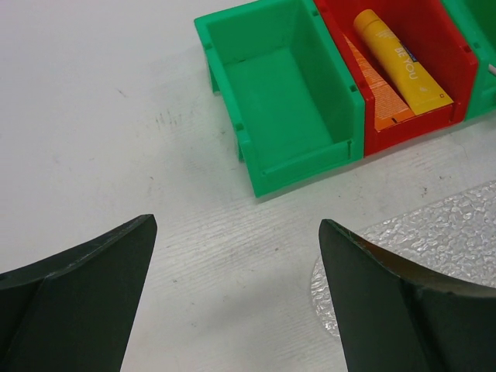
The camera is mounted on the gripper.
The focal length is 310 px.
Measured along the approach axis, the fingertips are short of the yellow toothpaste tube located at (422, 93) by 199 mm.
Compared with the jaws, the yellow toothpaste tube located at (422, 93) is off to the right.
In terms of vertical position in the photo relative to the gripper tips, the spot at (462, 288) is further down.
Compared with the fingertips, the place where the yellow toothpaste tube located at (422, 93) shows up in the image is higher.
